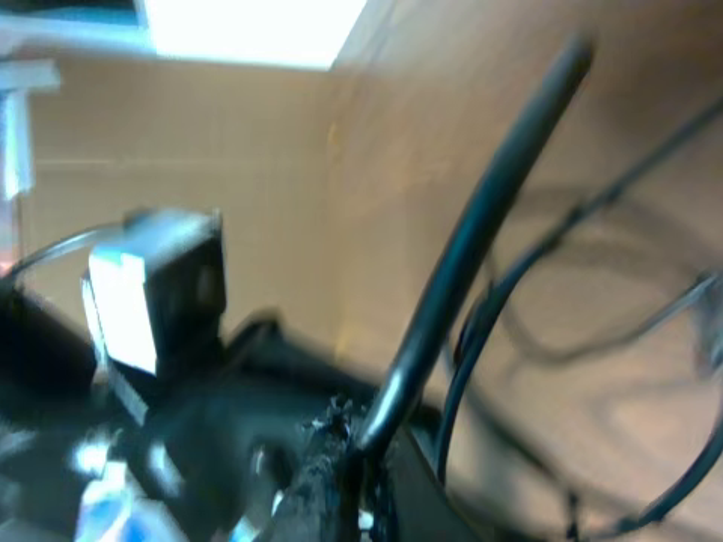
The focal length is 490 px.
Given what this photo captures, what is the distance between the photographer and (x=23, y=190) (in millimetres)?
861

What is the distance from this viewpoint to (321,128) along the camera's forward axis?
40.50 inches

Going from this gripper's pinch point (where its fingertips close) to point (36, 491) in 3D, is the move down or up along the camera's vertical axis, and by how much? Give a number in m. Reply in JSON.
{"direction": "down", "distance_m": 0.063}

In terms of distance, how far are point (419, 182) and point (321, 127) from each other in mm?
472

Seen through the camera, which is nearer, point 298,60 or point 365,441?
point 365,441

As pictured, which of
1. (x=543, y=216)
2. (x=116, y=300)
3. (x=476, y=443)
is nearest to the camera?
(x=116, y=300)

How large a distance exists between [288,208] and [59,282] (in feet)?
1.472

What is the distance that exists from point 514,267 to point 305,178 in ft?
2.151

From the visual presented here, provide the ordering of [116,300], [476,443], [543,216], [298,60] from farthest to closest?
[298,60] → [476,443] → [543,216] → [116,300]

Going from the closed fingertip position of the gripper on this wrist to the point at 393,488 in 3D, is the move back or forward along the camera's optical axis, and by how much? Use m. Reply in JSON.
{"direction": "back", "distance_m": 0.028}

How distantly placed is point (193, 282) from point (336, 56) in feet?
3.018

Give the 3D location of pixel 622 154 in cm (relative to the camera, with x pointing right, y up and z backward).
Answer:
(16.9, 7.6, -31.9)

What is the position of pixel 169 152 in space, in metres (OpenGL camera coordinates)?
(-0.374, 0.230, -0.934)

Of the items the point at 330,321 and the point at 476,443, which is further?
the point at 330,321

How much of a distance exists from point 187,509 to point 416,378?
12.7 centimetres

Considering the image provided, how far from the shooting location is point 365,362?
35.06 inches

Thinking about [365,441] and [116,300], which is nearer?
[365,441]

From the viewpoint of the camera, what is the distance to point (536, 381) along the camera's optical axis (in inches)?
16.39

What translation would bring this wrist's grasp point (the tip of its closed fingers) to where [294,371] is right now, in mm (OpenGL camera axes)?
(-23, -5, -97)

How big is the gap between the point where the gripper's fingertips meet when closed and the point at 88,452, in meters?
0.166

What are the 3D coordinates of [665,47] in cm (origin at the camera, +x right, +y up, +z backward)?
(17.6, 13.0, -28.6)

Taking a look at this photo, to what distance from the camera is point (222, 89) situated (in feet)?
3.169

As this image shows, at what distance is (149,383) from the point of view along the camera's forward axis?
0.586ft

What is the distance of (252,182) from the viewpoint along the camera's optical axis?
0.980 metres

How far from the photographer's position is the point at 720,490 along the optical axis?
269mm

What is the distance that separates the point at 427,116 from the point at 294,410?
1.645ft

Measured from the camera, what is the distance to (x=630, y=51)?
12.20 inches
